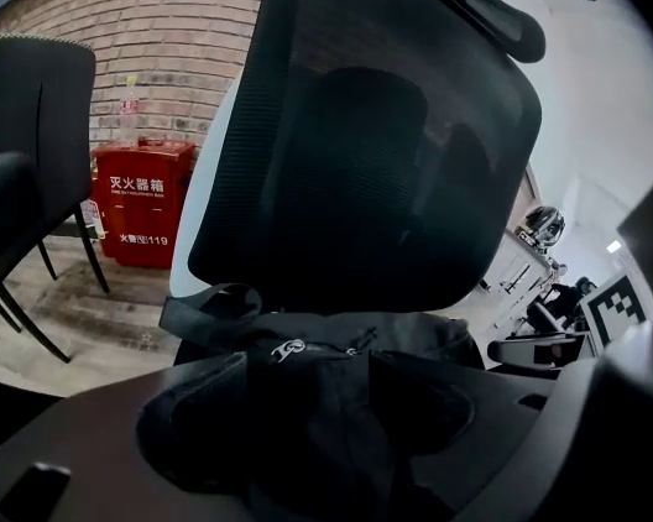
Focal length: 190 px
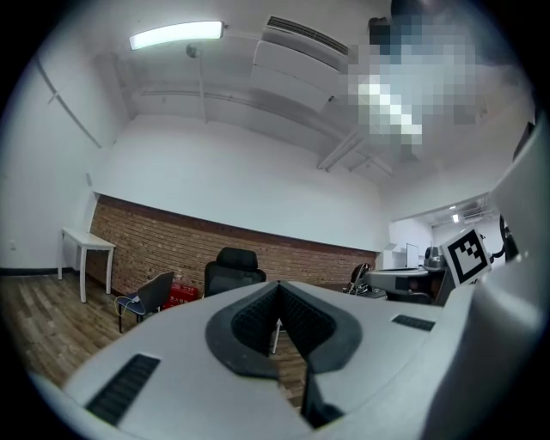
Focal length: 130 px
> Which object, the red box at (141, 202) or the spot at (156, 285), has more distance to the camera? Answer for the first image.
spot at (156, 285)
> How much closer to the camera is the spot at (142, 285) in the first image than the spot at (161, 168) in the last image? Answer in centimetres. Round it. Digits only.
82
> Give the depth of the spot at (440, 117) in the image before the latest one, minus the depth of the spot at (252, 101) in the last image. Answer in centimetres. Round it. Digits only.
-129
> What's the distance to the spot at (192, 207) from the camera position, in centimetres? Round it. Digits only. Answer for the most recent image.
145
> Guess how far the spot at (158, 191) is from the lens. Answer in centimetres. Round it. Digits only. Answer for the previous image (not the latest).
47
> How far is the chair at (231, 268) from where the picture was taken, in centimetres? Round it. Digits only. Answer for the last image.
101
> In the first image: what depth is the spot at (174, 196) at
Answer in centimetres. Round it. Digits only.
51
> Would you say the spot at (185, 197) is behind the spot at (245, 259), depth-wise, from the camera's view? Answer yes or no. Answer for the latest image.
Yes.
